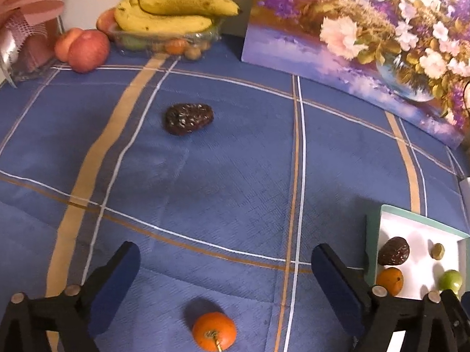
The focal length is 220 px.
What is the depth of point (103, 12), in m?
0.288
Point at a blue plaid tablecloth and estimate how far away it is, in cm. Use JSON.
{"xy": [238, 161], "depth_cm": 23.8}
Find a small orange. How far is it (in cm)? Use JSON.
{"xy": [214, 331], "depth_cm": 14.0}
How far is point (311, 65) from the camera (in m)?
0.308
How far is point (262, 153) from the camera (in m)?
0.245
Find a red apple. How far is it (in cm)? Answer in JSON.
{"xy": [88, 50], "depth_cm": 25.7}
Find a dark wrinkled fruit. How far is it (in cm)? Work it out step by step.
Location: (188, 118)
Opposite edges: (163, 118), (212, 120)
Span in the image = √((212 − 163)² + (120 − 118)²) = 49 px
Real span ≈ 5.5 cm
Depth = focal length × real span ÷ span in the image = 220 × 5.5 ÷ 49 = 24.7 cm
